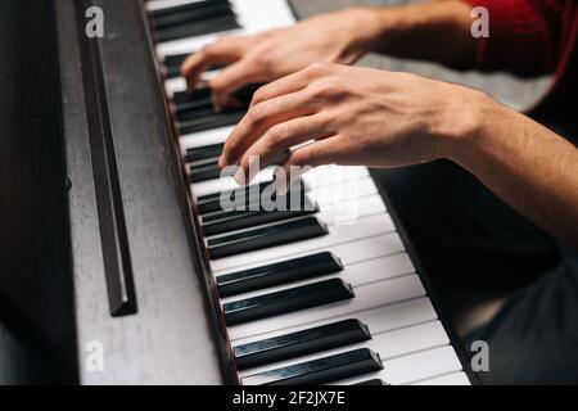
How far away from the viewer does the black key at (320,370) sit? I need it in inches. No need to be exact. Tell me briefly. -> Around 27 inches.
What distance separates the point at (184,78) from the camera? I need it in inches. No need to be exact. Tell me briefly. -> Somewhere near 35 inches.
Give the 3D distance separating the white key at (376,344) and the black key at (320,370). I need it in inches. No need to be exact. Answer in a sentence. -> That's roughly 2 inches.
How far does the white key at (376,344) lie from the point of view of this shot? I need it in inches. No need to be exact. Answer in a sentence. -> The white key at (376,344) sits about 28 inches away.
